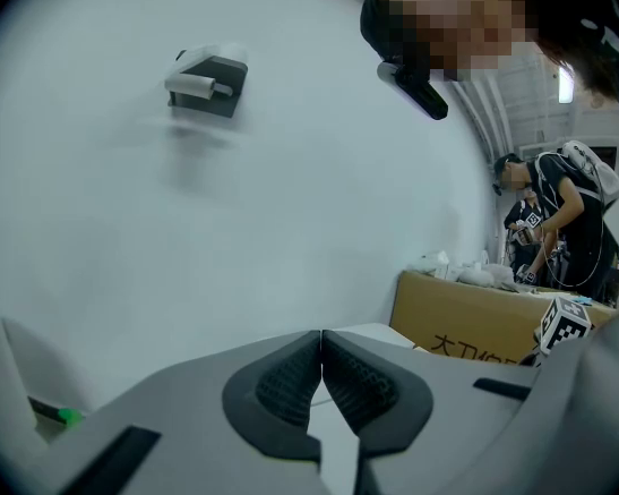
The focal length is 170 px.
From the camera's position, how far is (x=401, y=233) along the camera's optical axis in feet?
2.319

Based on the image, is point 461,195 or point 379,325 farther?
point 461,195

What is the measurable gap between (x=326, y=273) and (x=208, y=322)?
37.5 cm

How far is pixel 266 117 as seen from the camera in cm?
42.3

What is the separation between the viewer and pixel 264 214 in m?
0.451

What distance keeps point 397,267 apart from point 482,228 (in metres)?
1.857

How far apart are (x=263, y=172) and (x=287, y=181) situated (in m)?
0.074

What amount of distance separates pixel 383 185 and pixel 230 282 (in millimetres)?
647

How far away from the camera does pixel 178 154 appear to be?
340 millimetres

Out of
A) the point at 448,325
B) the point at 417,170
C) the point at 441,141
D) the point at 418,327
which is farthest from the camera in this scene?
the point at 441,141

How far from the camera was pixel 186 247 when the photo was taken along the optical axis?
0.374 m

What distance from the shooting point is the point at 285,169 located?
464mm

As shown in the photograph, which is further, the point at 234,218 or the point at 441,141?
the point at 441,141

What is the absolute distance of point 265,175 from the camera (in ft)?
1.448

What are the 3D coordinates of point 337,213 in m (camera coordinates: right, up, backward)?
(0.093, 0.113, -0.552)

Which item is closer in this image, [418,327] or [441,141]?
[418,327]

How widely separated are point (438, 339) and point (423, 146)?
988 millimetres

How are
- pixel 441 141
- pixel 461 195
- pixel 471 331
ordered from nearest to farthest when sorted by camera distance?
pixel 471 331, pixel 441 141, pixel 461 195

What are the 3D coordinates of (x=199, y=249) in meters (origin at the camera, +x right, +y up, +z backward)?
(-0.271, -0.005, -0.388)

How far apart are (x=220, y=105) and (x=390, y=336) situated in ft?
2.624

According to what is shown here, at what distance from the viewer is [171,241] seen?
0.357m

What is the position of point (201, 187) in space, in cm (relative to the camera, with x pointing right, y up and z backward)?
(-26.6, 14.7, -37.7)

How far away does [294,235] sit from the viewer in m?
0.494
